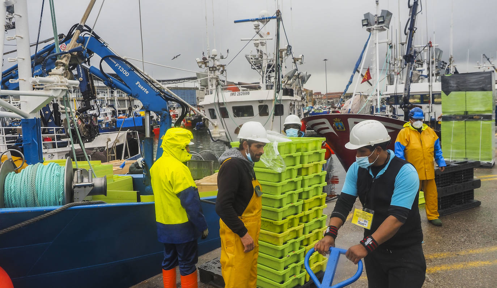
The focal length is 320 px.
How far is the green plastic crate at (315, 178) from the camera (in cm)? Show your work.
Opposite edges: (301, 182), (325, 176)
Actual size ≈ 28.1 cm
Size in pixels = √((325 - 301)² + (182 - 176)²) = 25 px
Distance = focal length × actual size / size in pixels = 320 × 28.1 / 25 = 359.7 cm
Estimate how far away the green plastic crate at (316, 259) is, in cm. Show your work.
Opposite edges: (309, 265), (326, 257)
Actual size ≈ 20.6 cm
Size in pixels = √((326 - 309)² + (265 - 257)²) = 19 px
Distance = focal length × actual size / size in pixels = 320 × 20.6 / 19 = 346.9 cm
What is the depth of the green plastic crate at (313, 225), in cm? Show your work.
Opposite edges: (303, 229), (326, 219)
Actual size ≈ 29.7 cm
Size in pixels = √((326 - 303)² + (229 - 219)²) = 25 px
Distance = focal length × actual size / size in pixels = 320 × 29.7 / 25 = 380.2 cm
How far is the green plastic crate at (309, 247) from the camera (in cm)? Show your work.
Opposite edges: (318, 240), (303, 255)
Actual size ≈ 24.4 cm
Size in pixels = √((318 - 303)² + (255 - 240)²) = 21 px
Distance = focal length × actual size / size in pixels = 320 × 24.4 / 21 = 371.8 cm
